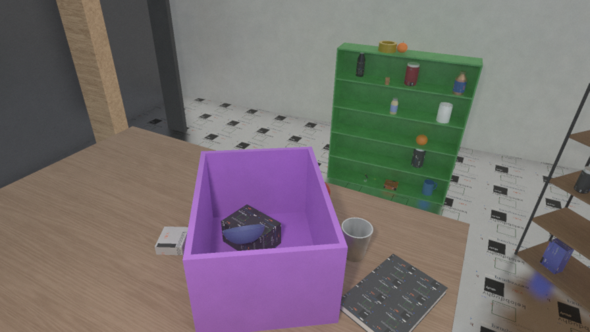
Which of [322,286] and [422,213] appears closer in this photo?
[322,286]

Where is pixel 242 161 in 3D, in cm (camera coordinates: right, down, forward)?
(-14.3, -1.2, 102.1)

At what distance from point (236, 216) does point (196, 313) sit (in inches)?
12.03

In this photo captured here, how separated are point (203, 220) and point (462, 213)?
203.5 cm

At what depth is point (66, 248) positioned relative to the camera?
990 millimetres

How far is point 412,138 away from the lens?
8.209ft

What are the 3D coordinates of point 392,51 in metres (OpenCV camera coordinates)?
(0.576, -0.676, 2.207)

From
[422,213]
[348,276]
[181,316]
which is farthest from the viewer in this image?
[422,213]

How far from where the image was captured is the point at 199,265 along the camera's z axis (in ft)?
2.213

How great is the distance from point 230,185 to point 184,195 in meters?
0.230

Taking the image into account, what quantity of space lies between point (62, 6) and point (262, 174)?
1.273 m

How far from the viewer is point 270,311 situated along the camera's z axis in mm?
765

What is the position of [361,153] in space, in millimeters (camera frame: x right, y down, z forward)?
(475, -87, 2693)

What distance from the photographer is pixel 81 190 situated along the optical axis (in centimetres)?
121.2

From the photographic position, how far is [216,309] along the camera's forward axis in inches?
29.20

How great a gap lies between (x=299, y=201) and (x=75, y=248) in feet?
2.028

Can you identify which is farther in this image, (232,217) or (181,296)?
(232,217)

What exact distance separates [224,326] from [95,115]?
1485 millimetres

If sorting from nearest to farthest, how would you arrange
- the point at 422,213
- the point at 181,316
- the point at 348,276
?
the point at 181,316
the point at 348,276
the point at 422,213

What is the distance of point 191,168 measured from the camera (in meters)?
1.344

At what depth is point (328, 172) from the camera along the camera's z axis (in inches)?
108.62

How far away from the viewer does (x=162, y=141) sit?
151.1 centimetres
